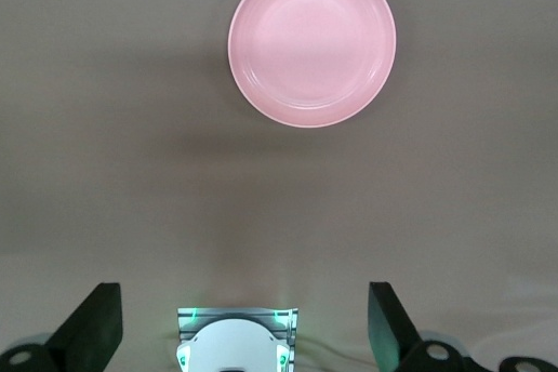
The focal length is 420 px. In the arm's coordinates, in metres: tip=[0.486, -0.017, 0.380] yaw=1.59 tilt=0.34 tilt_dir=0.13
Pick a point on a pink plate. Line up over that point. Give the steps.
Pink plate: pixel (313, 43)
Going straight down, the gripper lands at: (250, 54)
Error right in the image ≈ 0.077 m
Error up in the image ≈ 0.011 m
Image right, in the arm's axes = (cos(yaw), sin(yaw)) = (cos(1.59), sin(1.59)) = (-0.019, 1.000)
Image up, in the arm's axes = (-sin(yaw), cos(yaw)) = (-1.000, -0.019)
Move = error right × image right + error up × image up = 0.077 × (-0.019, 1.000) + 0.011 × (-1.000, -0.019) = (-0.012, 0.077) m
Target = tip + move = (0.486, -0.017) + (-0.012, 0.077) = (0.474, 0.060) m
Length of the move = √((-0.012)² + 0.077²) = 0.078 m
Lined up already (within 0.02 m)? 0.078 ≥ 0.02, so no
